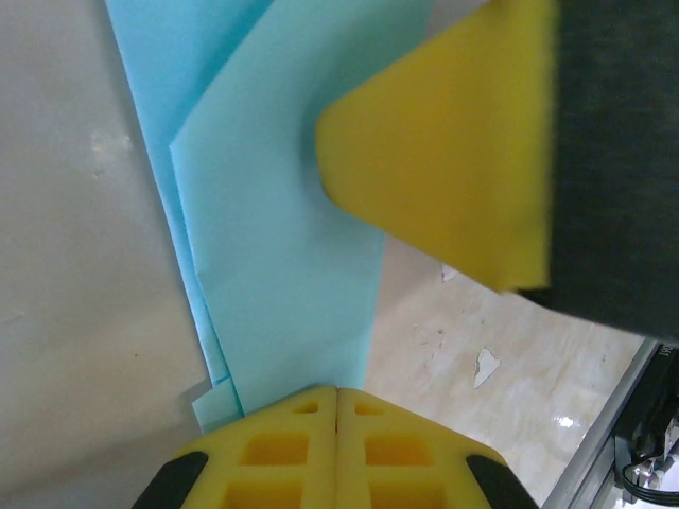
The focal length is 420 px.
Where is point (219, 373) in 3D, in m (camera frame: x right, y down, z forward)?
(-0.021, 0.021, 0.077)

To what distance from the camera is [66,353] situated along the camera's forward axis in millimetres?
61

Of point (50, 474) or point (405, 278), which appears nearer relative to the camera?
point (50, 474)

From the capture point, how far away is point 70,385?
0.202ft

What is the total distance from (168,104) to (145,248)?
0.022m

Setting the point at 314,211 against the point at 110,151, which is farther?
the point at 314,211

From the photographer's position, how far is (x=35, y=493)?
0.199 feet

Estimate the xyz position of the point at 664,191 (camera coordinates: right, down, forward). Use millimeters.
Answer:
(33, -7, 41)

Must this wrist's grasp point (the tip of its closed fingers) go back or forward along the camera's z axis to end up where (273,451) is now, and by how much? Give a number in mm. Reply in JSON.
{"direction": "back", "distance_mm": 21}

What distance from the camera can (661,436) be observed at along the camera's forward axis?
26.9 centimetres

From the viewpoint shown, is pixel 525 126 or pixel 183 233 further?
pixel 183 233

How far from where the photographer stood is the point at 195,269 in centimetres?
7.0

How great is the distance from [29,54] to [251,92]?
0.030 meters

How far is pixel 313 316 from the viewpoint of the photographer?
8.7 centimetres

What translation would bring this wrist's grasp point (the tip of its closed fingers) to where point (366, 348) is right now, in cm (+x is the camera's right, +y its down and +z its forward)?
(0.7, -1.3, 0.7)

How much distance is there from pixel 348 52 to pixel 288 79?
15 millimetres

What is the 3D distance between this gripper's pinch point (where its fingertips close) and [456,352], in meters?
0.050

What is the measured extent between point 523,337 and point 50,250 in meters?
0.149

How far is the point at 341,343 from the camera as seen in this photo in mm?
94

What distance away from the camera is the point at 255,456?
71 mm

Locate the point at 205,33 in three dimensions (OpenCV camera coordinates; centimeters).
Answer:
(-2.0, -3.5, 6.4)

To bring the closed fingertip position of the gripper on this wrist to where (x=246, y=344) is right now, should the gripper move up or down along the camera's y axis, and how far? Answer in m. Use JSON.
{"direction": "up", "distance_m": 0.018}

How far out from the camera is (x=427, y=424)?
7.4 centimetres

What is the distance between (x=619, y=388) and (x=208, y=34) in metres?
0.281

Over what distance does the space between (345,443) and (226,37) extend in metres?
0.068

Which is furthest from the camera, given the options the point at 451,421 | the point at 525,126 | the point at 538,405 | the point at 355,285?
the point at 538,405

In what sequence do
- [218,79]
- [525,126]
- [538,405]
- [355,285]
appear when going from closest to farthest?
[525,126]
[218,79]
[355,285]
[538,405]
